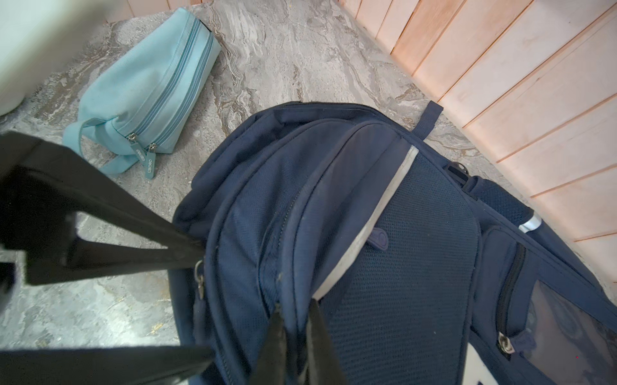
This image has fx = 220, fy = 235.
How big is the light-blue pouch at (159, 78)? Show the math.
Actual size ≈ 22.1 cm
Edges: (108, 150), (200, 21)
Apparent size = √((200 - 108)² + (150 - 21)²) = 158 px
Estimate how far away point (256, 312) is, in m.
0.10
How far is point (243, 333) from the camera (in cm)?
9.6
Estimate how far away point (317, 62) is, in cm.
38.9
